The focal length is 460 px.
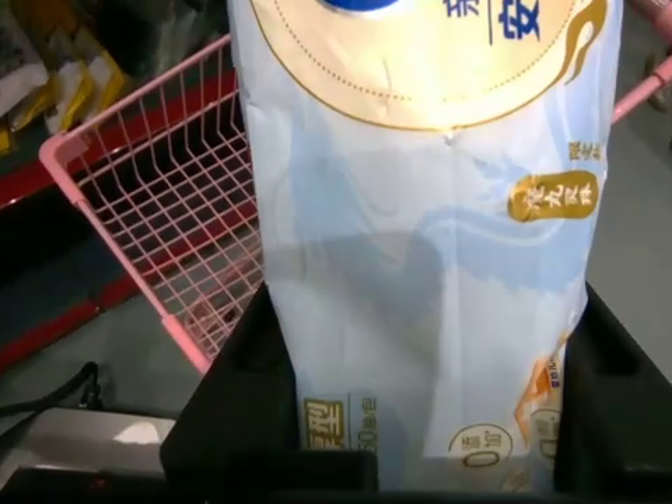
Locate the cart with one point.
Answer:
(144, 181)

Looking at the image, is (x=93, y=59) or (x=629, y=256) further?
(x=629, y=256)

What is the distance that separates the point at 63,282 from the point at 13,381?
243 mm

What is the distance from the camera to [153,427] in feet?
2.81

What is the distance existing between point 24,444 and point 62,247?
0.43m

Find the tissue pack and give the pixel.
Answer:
[423, 210]

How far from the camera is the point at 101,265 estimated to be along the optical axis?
108.8 cm

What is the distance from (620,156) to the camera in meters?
1.46

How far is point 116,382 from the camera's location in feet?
3.62

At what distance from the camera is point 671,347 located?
1.30m

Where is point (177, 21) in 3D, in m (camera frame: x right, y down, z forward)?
(-0.257, -0.374, 0.779)

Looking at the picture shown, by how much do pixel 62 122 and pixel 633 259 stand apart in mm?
1492

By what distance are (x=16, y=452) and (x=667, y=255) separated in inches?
66.96

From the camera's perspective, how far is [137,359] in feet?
3.67

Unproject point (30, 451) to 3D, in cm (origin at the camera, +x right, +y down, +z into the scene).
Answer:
(-50.8, 33.4, 82.5)

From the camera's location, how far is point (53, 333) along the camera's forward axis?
3.504 feet

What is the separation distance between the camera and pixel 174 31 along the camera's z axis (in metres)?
0.78

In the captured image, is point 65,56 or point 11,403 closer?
point 65,56

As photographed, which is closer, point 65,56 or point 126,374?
point 65,56
